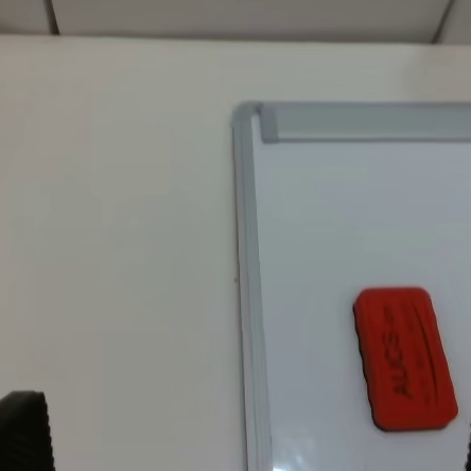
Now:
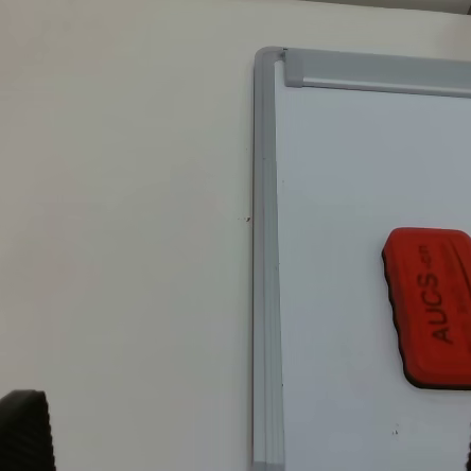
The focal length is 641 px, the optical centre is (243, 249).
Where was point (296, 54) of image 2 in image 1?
[271, 110]
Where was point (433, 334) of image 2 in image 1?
[395, 388]
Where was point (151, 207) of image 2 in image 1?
[151, 280]
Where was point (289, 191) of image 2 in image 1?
[270, 253]
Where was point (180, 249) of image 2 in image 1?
[179, 320]
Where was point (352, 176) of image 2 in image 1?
[326, 233]
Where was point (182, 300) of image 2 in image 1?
[185, 369]
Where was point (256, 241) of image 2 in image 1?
[244, 306]
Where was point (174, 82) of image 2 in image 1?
[162, 146]
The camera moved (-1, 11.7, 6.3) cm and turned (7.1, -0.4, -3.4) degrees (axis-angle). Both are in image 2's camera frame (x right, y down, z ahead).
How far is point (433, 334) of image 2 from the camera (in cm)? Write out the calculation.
Match in image 1: (395, 388)
Lens distortion: small
Without the rotation = (395, 388) rotated by (-7.1, 0.4, 3.4) degrees = (394, 484)
Disparity in y = 484 − 334 = 150 px
Pixels from centre = 484 − 249 = 235 px
Depth = (focal length × move down − pixels from centre × move ahead) / disparity = (641 × 11.7 − 235 × 6.3) / 150 = (7499.7 − 1480.5) / 150 = 6019.2 / 150 = 40.1 cm
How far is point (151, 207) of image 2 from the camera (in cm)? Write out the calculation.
Match in image 1: (151, 280)
Lens distortion: small
Without the rotation = (151, 280) rotated by (-7.1, 0.4, 3.4) degrees = (150, 355)
Disparity in y = 355 − 207 = 148 px
Pixels from centre = 355 − 249 = 106 px
Depth = (focal length × move down − pixels from centre × move ahead) / disparity = (641 × 11.7 − 106 × 6.3) / 148 = (7499.7 − 667.8) / 148 = 6831.9 / 148 = 46.2 cm
